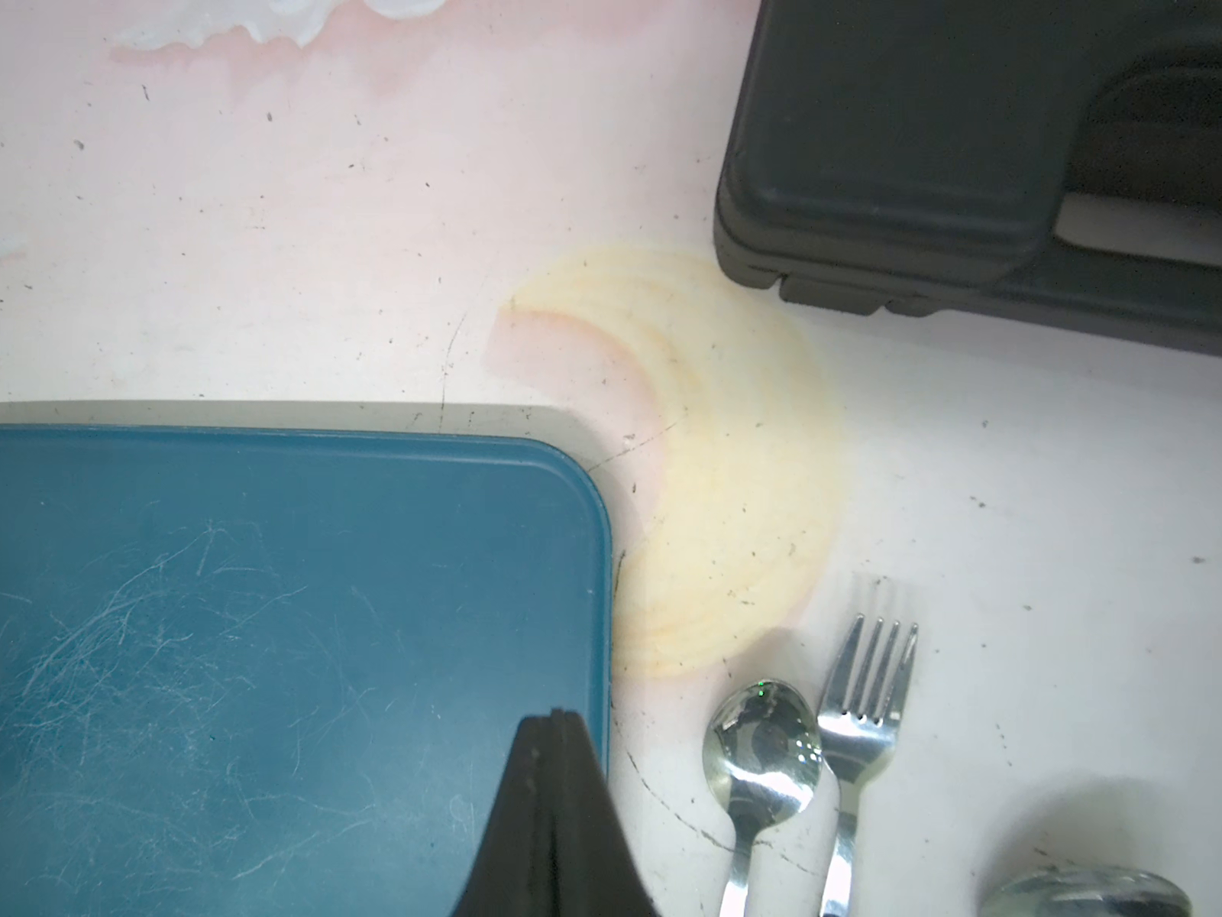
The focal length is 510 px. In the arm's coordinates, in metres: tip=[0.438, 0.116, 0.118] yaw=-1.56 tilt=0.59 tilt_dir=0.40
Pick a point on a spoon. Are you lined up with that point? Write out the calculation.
Spoon: pixel (763, 743)
Going straight down, the gripper lands at: (611, 623)
Gap right in the image: about 0.049 m
Gap up in the image: about -0.030 m
Image right, in the arm's axes = (cos(yaw), sin(yaw)) = (cos(-1.56), sin(-1.56)) = (0.011, -1.000)
Image up, in the arm's axes = (-sin(yaw), cos(yaw)) = (1.000, 0.011)
Move = gap right * image right + gap up * image up = 0.049 * (0.011, -1.000) + (-0.030) * (1.000, 0.011) = (-0.029, -0.049) m
Target = tip + move = (0.438, 0.116) + (-0.029, -0.049) = (0.409, 0.067) m
Length of the move = sqrt((-0.029)^2 + (-0.049)^2) = 0.057 m
Lined up (within 0.02 m)? 0.057 >= 0.02, so no
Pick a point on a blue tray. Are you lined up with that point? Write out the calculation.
Blue tray: pixel (239, 638)
Going straight down, the gripper lands at: (611, 623)
Gap right in the image: about -0.168 m
Gap up in the image: about -0.019 m
Image right, in the arm's axes = (cos(yaw), sin(yaw)) = (cos(-1.56), sin(-1.56)) = (0.011, -1.000)
Image up, in the arm's axes = (-sin(yaw), cos(yaw)) = (1.000, 0.011)
Move = gap right * image right + gap up * image up = -0.168 * (0.011, -1.000) + (-0.019) * (1.000, 0.011) = (-0.021, 0.168) m
Target = tip + move = (0.438, 0.116) + (-0.021, 0.168) = (0.417, 0.284) m
Length of the move = sqrt((-0.021)^2 + 0.168^2) = 0.169 m
Lined up (within 0.02 m)? 0.169 >= 0.02, so no
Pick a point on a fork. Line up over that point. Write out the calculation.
Fork: pixel (860, 714)
Going straight down, the gripper lands at: (611, 623)
Gap right in the image: about 0.081 m
Gap up in the image: about -0.025 m
Image right, in the arm's axes = (cos(yaw), sin(yaw)) = (cos(-1.56), sin(-1.56)) = (0.011, -1.000)
Image up, in the arm's axes = (-sin(yaw), cos(yaw)) = (1.000, 0.011)
Move = gap right * image right + gap up * image up = 0.081 * (0.011, -1.000) + (-0.025) * (1.000, 0.011) = (-0.024, -0.081) m
Target = tip + move = (0.438, 0.116) + (-0.024, -0.081) = (0.414, 0.035) m
Length of the move = sqrt((-0.024)^2 + (-0.081)^2) = 0.084 m
Lined up to begin with (within 0.02 m)? 0.084 >= 0.02, so no
